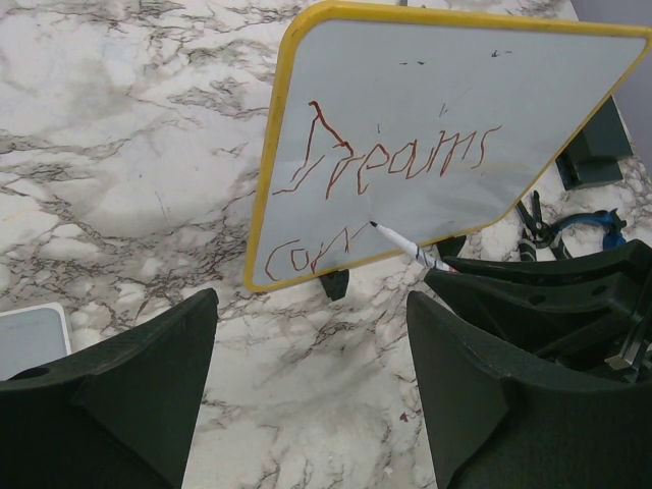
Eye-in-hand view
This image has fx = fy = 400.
**Should you shift left or right to be lined up with the marker?**
Right

**Figure out whether the whiteboard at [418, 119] lies left or right of the hand.**
Right

**Determine if the end effector, advanced 9 centimeters along its pointing direction, would still be short of the whiteboard. True or false?**
True

